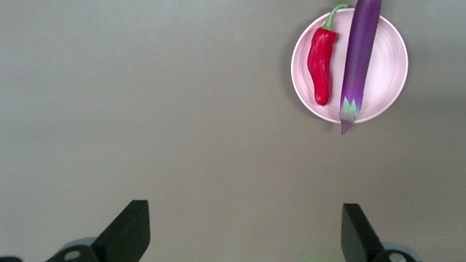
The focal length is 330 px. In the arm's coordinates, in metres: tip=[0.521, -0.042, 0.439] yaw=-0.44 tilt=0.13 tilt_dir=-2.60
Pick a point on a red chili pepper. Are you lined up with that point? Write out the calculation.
Red chili pepper: pixel (319, 57)
Where the gripper would land: (277, 86)
Error right in the image ≈ 0.070 m
Error up in the image ≈ 0.054 m
Image right, in the arm's axes = (cos(yaw), sin(yaw)) = (cos(-0.44), sin(-0.44)) = (0.905, -0.426)
Image up, in the arm's axes = (-sin(yaw), cos(yaw)) = (0.426, 0.905)
Move = error right · image right + error up · image up = 0.070 · (0.905, -0.426) + 0.054 · (0.426, 0.905) = (0.086, 0.019) m
New position = tip + move = (0.521, -0.042) + (0.086, 0.019) = (0.607, -0.023) m
Length of the move = √(0.086² + 0.019²) = 0.088 m
Lined up (within 0.02 m)? 0.088 ≥ 0.02, so no
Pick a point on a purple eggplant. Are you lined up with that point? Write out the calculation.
Purple eggplant: pixel (368, 6)
Where the gripper would land: (277, 86)
Error right in the image ≈ 0.140 m
Error up in the image ≈ 0.134 m
Image right, in the arm's axes = (cos(yaw), sin(yaw)) = (cos(-0.44), sin(-0.44)) = (0.905, -0.426)
Image up, in the arm's axes = (-sin(yaw), cos(yaw)) = (0.426, 0.905)
Move = error right · image right + error up · image up = 0.140 · (0.905, -0.426) + 0.134 · (0.426, 0.905) = (0.184, 0.062) m
New position = tip + move = (0.521, -0.042) + (0.184, 0.062) = (0.705, 0.020) m
Length of the move = √(0.184² + 0.062²) = 0.194 m
Lined up (within 0.02 m)? 0.194 ≥ 0.02, so no
